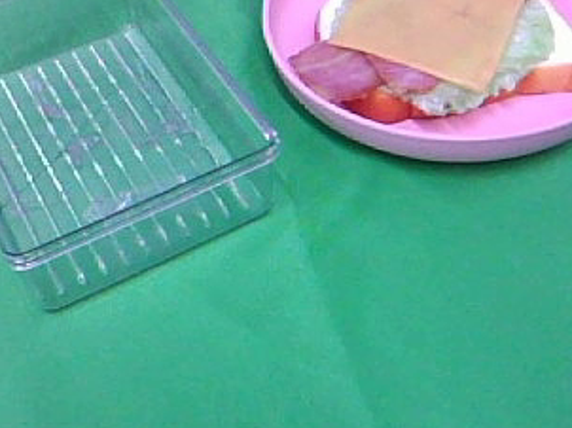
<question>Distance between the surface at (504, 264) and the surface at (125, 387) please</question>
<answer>7.2 inches.</answer>
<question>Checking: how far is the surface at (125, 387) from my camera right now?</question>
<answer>16.0 inches.</answer>
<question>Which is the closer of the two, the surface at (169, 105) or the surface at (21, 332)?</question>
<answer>The surface at (21, 332).</answer>
